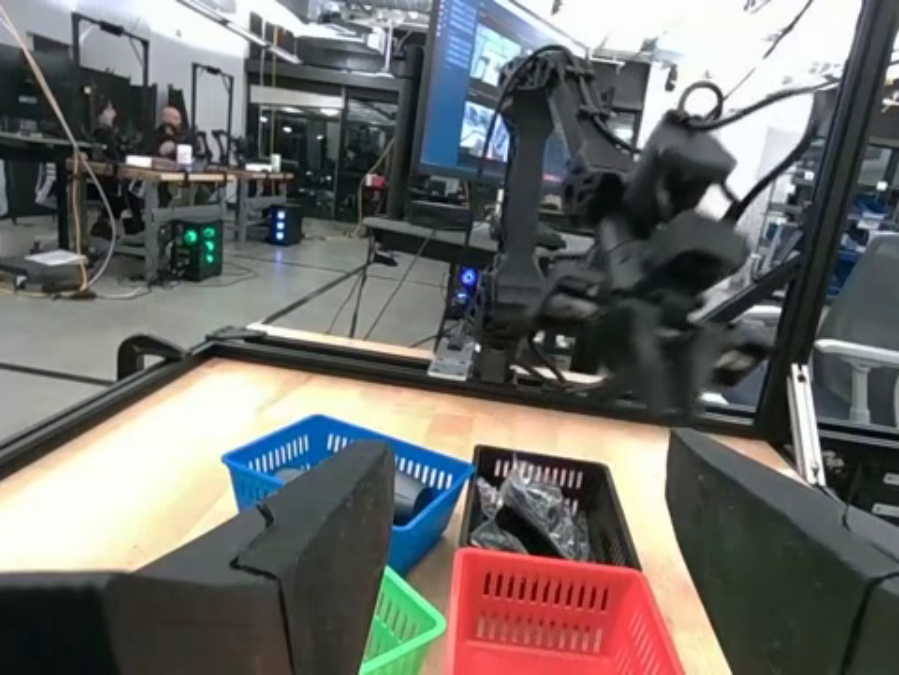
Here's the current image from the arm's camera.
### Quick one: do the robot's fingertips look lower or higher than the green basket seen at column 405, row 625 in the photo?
higher

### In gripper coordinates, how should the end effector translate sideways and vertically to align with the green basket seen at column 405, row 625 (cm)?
left 4.5 centimetres, down 18.8 centimetres

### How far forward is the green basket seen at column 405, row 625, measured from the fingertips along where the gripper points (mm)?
147 millimetres

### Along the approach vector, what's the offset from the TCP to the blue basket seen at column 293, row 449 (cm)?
33.7 centimetres

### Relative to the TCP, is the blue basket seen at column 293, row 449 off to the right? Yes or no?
no

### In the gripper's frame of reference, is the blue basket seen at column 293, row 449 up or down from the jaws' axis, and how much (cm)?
down 19.4 centimetres

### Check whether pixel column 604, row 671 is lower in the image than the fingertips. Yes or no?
yes

